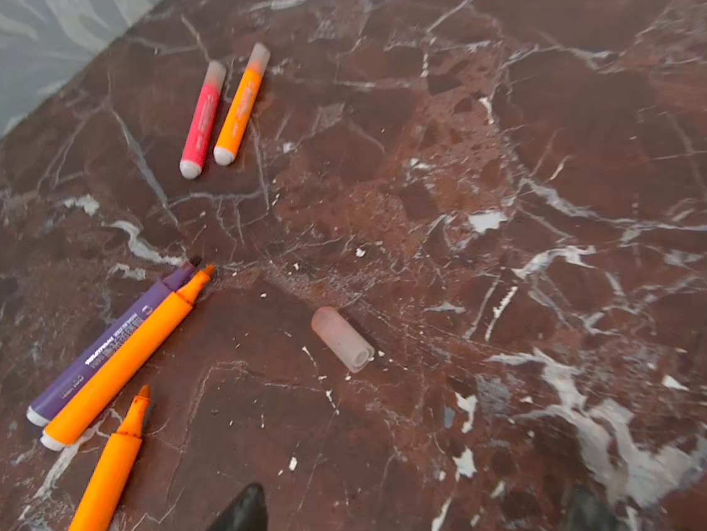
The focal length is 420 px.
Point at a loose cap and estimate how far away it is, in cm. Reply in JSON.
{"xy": [343, 338], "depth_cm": 21.8}
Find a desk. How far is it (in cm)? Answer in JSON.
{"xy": [668, 81], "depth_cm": 26.7}
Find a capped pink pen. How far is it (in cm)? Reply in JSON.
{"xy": [201, 123], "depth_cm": 35.7}
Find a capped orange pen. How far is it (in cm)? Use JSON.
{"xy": [241, 103], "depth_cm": 35.5}
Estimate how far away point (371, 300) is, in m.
0.239
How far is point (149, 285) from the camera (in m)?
0.289
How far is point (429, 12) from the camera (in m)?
0.377
